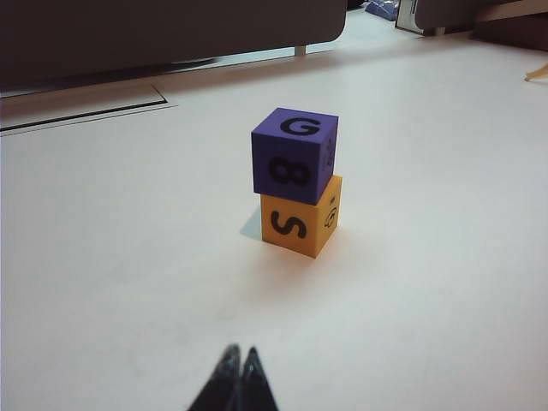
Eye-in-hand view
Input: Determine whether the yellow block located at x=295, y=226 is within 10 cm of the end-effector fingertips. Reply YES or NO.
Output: NO
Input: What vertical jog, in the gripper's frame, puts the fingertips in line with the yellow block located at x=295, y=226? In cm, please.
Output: The gripper should go 8.3 cm down.
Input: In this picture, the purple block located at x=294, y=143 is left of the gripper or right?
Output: Right for the purple block located at x=294, y=143.
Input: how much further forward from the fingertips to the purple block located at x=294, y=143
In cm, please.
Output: 18.9 cm or so.
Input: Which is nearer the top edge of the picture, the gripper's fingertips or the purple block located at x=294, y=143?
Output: The purple block located at x=294, y=143 is closer to the top edge than the gripper's fingertips.
